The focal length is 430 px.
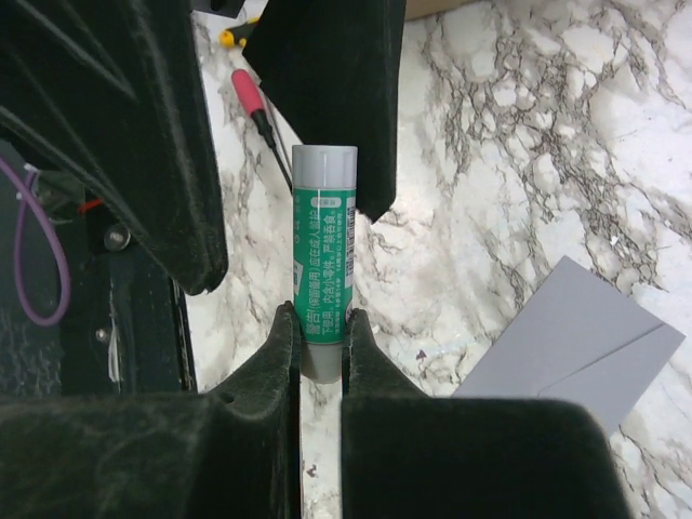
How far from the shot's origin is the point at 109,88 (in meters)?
0.07

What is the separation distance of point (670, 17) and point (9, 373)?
75.4 cm

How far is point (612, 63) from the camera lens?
0.41 m

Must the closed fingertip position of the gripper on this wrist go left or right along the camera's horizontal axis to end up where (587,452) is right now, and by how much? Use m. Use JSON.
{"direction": "right", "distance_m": 0.023}

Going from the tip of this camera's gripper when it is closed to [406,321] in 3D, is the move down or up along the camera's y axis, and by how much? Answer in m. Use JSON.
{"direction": "down", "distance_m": 0.034}

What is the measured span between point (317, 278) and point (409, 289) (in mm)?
269

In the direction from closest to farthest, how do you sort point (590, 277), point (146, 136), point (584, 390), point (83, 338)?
point (146, 136) < point (584, 390) < point (590, 277) < point (83, 338)

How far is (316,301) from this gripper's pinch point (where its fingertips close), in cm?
2.1

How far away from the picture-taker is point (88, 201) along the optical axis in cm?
46.0

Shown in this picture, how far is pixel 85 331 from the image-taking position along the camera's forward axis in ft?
1.40

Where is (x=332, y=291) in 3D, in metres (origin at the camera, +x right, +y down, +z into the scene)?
(-0.005, 0.009, 0.129)

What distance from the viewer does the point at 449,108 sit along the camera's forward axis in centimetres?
42.7

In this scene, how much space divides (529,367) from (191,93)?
354mm

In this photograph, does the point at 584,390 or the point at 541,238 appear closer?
the point at 584,390

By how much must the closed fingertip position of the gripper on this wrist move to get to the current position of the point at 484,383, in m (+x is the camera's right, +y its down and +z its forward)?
(0.120, 0.082, 0.207)

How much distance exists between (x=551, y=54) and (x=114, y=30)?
465 mm

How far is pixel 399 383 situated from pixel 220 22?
0.55 m

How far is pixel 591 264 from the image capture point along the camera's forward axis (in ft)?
1.21

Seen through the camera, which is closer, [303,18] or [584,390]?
[303,18]

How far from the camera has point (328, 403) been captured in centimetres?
37.4

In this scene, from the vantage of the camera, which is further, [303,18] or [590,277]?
[590,277]

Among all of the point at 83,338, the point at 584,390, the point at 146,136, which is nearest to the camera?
the point at 146,136

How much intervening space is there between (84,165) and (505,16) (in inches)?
19.07

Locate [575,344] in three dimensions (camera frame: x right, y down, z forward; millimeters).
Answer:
(189, 68, 352)

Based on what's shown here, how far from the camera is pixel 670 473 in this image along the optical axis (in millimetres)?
320

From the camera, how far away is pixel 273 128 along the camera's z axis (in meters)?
0.45

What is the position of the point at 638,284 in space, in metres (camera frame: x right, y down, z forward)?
(0.247, 0.019, 0.358)
